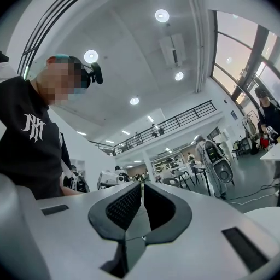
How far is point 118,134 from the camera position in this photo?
22.784 ft

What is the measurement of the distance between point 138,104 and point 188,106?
10.769 ft

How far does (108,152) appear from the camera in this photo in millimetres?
5953

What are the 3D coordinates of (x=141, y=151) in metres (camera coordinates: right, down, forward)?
(0.084, 0.737, 5.151)

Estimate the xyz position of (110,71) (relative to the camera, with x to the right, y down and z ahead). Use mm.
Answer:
(-1517, -3447, 3384)

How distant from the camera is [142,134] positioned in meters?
5.642

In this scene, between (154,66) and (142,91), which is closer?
(154,66)

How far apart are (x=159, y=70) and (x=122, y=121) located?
4.358 m

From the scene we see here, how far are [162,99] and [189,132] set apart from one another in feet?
9.700

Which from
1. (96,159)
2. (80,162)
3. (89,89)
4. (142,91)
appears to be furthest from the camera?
(142,91)

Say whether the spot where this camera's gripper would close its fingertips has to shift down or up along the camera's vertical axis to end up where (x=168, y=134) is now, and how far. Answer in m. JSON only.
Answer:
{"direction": "up", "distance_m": 0.350}

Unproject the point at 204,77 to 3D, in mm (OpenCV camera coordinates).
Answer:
(3477, -3469, 3201)

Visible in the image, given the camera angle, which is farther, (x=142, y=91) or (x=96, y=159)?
(x=142, y=91)

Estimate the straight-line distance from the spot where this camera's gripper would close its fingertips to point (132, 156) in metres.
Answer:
5.552

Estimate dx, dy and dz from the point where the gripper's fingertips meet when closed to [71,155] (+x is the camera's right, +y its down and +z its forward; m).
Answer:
(-1.908, 0.368, 1.821)

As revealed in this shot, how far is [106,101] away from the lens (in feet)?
15.522

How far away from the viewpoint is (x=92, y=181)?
2314 millimetres

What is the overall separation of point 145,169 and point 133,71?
6706 mm

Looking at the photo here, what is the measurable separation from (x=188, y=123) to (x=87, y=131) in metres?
7.387

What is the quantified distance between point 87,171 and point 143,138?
3822 millimetres

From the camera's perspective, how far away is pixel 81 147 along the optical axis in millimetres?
2477

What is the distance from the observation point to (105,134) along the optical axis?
7140 millimetres

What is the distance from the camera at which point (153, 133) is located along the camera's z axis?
5.116 meters

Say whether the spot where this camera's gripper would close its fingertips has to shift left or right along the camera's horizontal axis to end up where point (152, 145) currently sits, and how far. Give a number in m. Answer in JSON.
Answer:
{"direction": "right", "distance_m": 0.770}

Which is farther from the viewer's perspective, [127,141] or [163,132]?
[127,141]

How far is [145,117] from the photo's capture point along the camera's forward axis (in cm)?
594.6

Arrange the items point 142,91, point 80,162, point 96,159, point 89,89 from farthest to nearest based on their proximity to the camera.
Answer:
point 142,91, point 89,89, point 96,159, point 80,162
